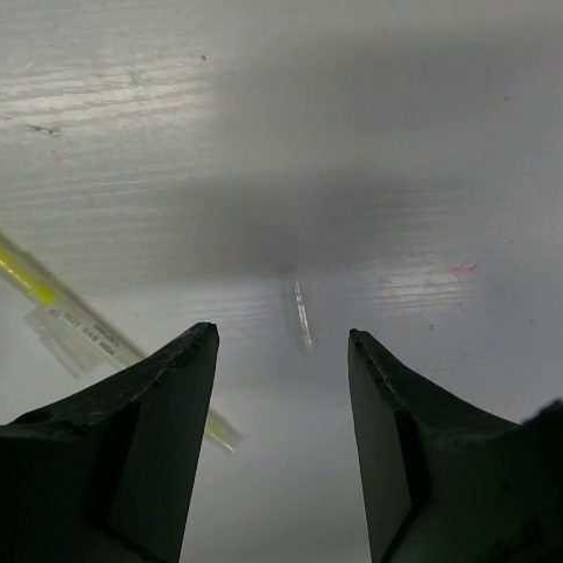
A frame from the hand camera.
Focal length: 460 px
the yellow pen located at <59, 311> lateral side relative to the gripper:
left
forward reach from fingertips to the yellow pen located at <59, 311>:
2.4 cm
